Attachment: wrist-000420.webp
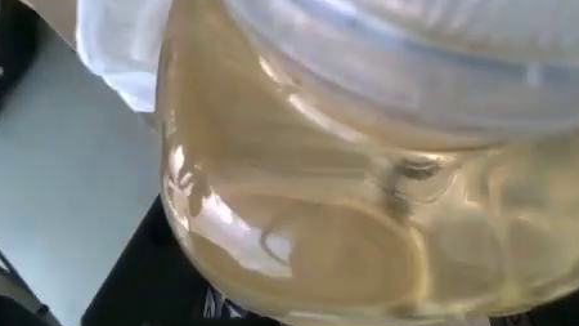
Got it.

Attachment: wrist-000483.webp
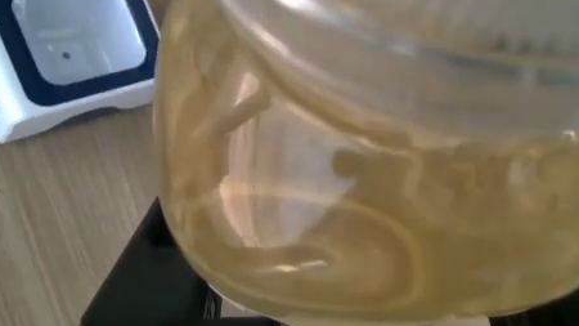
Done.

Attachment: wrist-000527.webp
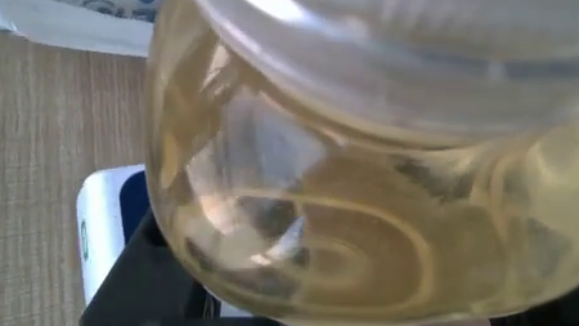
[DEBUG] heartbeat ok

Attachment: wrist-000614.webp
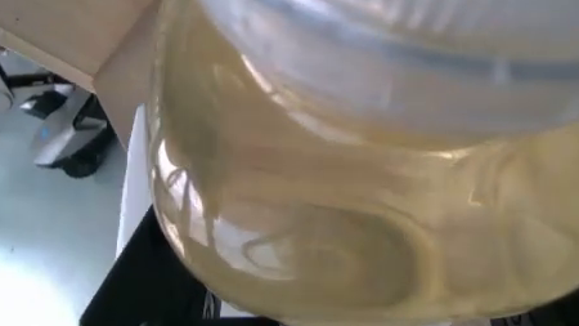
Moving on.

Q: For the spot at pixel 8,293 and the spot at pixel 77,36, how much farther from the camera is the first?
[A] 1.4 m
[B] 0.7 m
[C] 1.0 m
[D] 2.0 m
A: A
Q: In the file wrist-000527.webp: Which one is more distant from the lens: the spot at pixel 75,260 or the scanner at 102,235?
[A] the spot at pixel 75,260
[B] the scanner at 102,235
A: A
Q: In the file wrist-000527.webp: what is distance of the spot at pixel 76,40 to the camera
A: 0.2 m.
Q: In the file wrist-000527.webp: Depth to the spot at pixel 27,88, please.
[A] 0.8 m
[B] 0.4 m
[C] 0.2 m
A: C
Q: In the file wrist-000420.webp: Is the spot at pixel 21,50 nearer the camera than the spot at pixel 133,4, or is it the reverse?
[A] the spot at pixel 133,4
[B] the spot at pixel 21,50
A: A
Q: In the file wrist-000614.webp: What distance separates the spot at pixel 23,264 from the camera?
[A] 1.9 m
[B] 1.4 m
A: A
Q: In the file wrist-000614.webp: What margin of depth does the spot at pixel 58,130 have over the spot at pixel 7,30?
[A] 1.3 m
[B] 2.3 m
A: A
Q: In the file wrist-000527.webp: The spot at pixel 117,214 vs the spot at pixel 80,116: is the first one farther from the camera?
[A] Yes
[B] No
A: B
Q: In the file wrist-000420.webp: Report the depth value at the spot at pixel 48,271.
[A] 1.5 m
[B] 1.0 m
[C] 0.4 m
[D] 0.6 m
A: A
